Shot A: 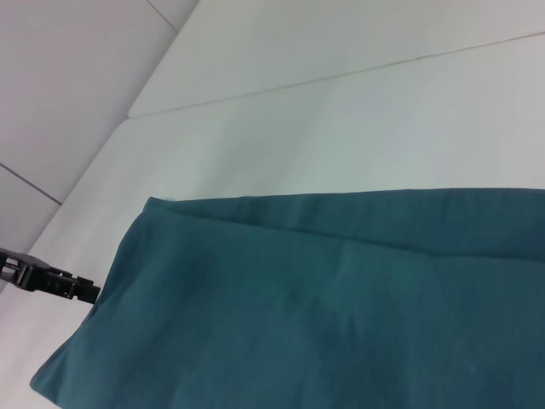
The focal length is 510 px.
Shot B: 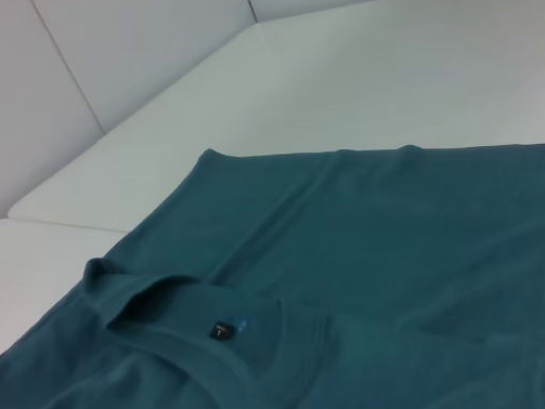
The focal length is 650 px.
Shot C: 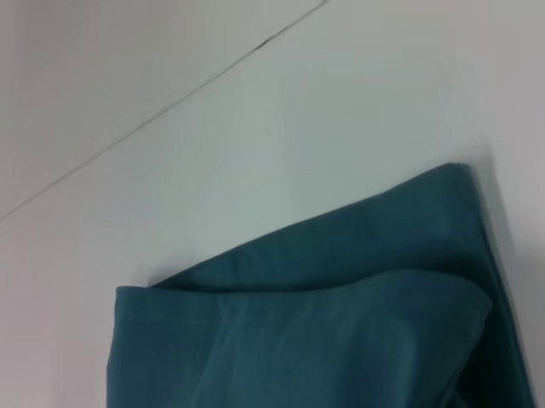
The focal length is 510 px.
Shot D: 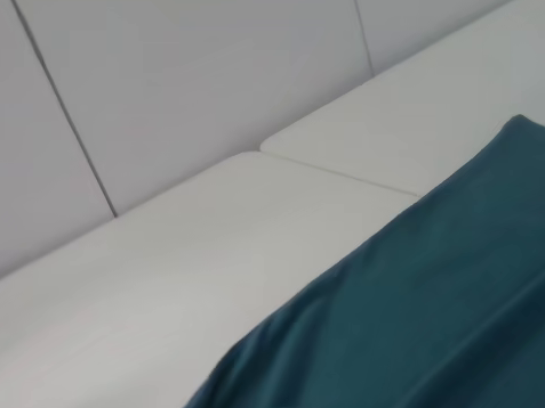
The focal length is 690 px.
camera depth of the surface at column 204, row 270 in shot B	556 mm
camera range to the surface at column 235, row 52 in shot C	382 mm
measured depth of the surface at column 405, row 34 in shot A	496 mm
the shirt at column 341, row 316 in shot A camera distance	340 mm
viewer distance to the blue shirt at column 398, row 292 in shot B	443 mm
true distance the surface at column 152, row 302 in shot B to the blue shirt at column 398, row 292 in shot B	190 mm
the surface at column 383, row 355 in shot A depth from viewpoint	304 mm
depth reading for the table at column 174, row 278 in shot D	598 mm
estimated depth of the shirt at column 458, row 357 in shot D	381 mm
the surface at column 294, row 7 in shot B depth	1144 mm
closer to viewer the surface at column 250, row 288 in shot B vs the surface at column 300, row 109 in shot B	the surface at column 250, row 288 in shot B
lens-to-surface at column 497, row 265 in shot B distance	431 mm
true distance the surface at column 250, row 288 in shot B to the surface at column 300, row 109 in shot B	333 mm
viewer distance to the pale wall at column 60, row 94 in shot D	714 mm
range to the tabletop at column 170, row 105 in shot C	420 mm
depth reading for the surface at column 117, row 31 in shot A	900 mm
